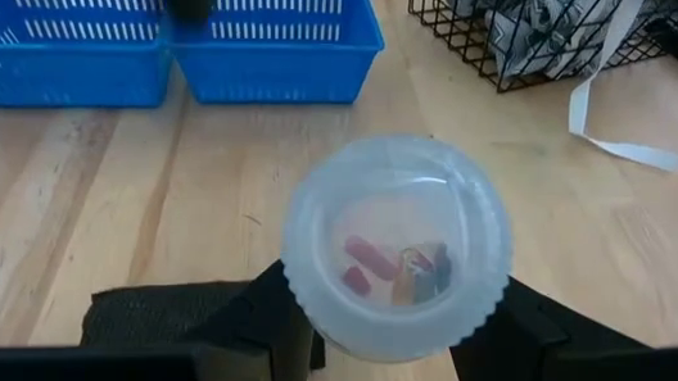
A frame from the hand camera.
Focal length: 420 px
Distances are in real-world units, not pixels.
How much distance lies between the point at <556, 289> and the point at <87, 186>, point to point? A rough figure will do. 292 millimeters or so.
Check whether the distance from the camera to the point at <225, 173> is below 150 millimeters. No
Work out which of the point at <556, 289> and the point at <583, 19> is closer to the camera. That's the point at <556, 289>.
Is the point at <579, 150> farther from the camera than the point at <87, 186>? Yes
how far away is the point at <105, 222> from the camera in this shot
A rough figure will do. Roughly 243 millimeters.
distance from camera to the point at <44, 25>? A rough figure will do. 345 millimeters, roughly.
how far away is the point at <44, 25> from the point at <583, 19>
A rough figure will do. approx 438 millimeters
